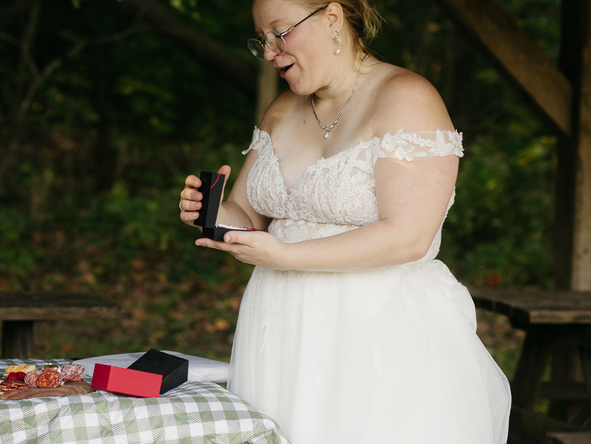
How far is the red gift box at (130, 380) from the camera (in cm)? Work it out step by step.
Edges: (92, 375), (160, 387)
Real span: about 16.7 cm
Apparent span = sqrt((160 - 92)^2 + (387 - 375)^2) = 69 px
Focal length: about 1010 px
Depth = focal length * real span / apparent span = 1010 * 16.7 / 69 = 244.4 cm
